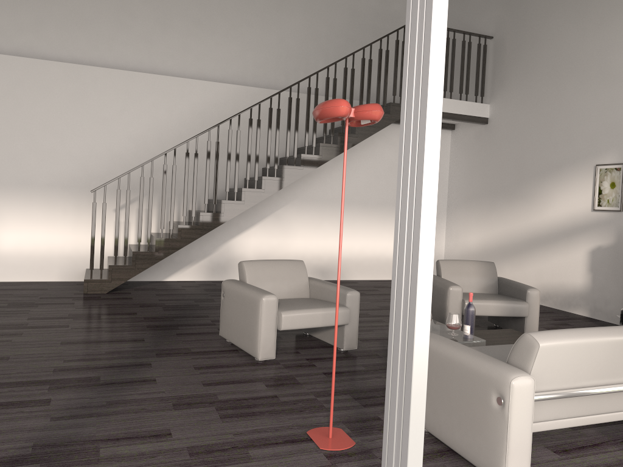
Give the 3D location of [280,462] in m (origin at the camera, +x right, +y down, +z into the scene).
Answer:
(-0.15, 1.21, 2.61)

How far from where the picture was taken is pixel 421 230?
64.7 inches

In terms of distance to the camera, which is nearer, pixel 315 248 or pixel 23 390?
pixel 23 390

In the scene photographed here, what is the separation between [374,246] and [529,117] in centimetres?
316

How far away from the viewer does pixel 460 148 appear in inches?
369

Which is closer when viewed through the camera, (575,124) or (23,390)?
(23,390)

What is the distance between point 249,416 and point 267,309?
1.10 m

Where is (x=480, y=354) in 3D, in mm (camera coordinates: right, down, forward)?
(849, 713, 2712)

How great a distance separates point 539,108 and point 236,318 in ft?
18.3

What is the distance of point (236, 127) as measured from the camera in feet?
27.1

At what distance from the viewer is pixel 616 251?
6.47m

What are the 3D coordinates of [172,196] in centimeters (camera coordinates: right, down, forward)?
(-180, -21, 698)

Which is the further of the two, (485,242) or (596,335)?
(485,242)

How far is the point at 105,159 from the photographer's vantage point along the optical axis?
7.59 metres

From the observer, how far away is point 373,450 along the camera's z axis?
110 inches

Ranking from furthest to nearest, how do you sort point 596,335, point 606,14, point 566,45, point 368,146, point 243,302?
point 368,146 → point 566,45 → point 606,14 → point 243,302 → point 596,335

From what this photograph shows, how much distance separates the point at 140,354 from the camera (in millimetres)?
4252

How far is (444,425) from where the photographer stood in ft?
9.24

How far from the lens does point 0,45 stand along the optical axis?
7945 millimetres

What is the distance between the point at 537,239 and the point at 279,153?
4.03 metres

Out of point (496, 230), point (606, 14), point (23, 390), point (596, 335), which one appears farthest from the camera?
point (496, 230)

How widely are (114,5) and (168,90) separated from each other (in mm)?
1899

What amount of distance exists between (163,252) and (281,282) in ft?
8.66
